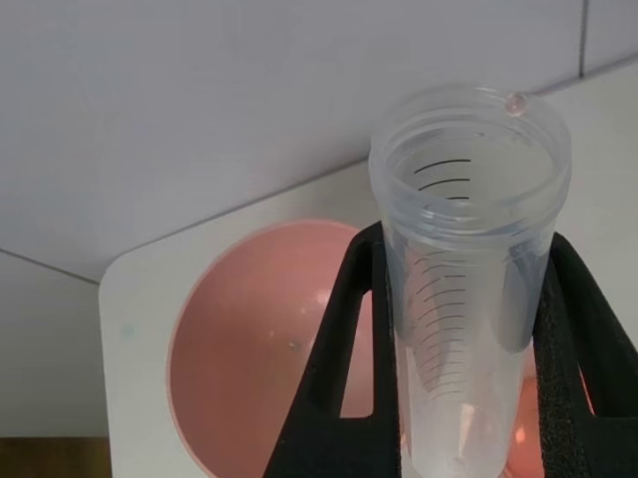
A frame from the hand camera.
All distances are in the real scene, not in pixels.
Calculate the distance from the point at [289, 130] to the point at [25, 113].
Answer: Straight line: 0.136 m.
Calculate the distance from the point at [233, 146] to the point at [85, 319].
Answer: Straight line: 0.276 m.
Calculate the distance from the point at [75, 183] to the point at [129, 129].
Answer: Straight line: 0.059 m.
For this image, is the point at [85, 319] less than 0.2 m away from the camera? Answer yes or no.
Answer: No.
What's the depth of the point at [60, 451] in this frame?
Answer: The camera is 1.363 m from the point at [60, 451].
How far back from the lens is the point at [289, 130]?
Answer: The depth is 0.360 m.
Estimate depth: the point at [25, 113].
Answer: Looks like 0.301 m.
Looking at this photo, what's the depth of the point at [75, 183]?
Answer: It's about 0.361 m away.
